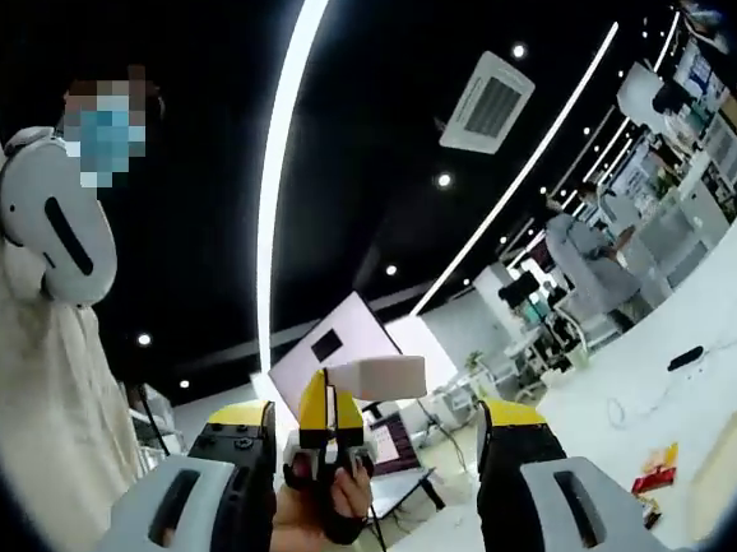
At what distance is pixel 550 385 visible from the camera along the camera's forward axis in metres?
0.907

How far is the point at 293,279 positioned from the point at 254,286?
501 millimetres

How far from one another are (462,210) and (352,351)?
3427 millimetres

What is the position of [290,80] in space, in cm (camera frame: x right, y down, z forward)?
(-41.2, -100.4, 108.5)

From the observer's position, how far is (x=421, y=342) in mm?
5409

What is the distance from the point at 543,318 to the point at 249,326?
421.4 cm

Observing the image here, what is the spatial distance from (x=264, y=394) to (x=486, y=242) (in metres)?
5.107

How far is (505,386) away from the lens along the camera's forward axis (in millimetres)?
3306

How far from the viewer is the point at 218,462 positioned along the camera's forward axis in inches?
2.30

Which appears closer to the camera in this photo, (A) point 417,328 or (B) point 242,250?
(B) point 242,250

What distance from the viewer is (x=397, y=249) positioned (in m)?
3.763

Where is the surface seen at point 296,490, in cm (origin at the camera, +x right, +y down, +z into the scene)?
(-6.4, 18.5, 17.4)

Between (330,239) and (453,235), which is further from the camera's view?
(453,235)

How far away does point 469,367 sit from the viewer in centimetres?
387.4

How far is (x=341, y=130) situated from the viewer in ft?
6.174

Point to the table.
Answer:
(731,343)

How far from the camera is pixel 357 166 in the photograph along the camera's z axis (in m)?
2.278

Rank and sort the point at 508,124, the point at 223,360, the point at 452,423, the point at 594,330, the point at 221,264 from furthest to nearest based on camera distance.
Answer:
the point at 452,423, the point at 223,360, the point at 221,264, the point at 508,124, the point at 594,330
